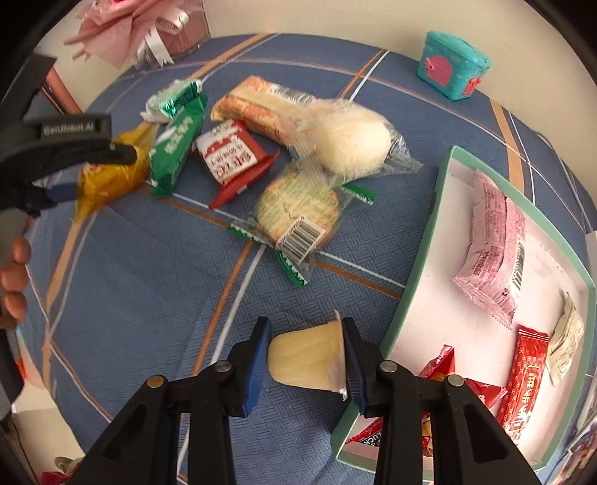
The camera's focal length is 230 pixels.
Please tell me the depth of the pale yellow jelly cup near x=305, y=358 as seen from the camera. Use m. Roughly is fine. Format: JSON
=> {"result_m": 0.10}
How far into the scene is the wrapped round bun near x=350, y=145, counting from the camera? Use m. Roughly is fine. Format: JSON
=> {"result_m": 0.12}
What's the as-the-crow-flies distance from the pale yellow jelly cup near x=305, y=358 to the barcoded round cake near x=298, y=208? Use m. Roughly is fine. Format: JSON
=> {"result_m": 0.08}
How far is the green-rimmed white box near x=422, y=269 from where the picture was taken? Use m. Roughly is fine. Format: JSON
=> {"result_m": 0.11}
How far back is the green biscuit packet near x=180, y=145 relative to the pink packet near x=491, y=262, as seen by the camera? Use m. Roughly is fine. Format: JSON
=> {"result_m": 0.03}
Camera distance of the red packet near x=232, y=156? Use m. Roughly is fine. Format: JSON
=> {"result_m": 0.14}
